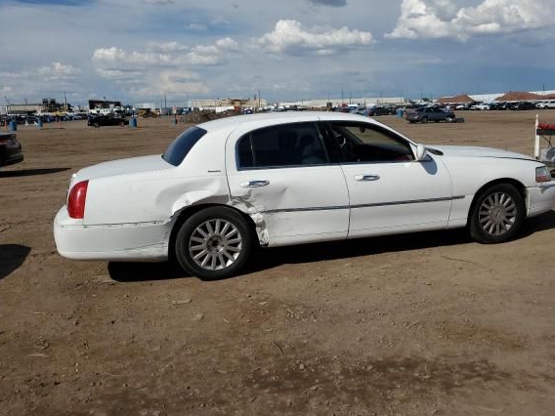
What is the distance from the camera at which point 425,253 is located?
19.8 ft

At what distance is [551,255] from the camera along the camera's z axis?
5782mm

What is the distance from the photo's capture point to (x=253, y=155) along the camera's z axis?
5527mm

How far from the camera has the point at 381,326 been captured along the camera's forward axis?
423 cm

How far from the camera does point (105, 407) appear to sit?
3295mm

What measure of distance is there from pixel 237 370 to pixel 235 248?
74.0 inches

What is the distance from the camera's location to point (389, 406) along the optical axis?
3.16 meters

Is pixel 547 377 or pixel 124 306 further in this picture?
pixel 124 306

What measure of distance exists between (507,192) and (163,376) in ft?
14.3

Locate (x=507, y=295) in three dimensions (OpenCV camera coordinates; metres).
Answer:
(1.97, 0.75, 4.73)

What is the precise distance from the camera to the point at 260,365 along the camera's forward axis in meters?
3.73

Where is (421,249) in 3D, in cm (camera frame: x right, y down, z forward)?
(161, 46, 621)

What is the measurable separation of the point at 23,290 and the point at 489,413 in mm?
4321

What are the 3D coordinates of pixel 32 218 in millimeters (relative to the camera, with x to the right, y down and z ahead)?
(-3801, 160, 8725)

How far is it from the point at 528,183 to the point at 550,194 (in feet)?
1.32

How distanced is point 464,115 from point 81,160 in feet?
167

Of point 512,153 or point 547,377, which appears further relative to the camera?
point 512,153

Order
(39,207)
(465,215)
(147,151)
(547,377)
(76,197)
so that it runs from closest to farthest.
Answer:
(547,377), (76,197), (465,215), (39,207), (147,151)

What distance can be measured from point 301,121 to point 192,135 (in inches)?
45.0

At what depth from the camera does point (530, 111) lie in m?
67.9

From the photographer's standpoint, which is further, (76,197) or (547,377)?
(76,197)

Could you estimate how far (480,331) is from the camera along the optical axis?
4061 millimetres

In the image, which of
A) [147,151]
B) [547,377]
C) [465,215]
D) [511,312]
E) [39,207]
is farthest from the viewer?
[147,151]
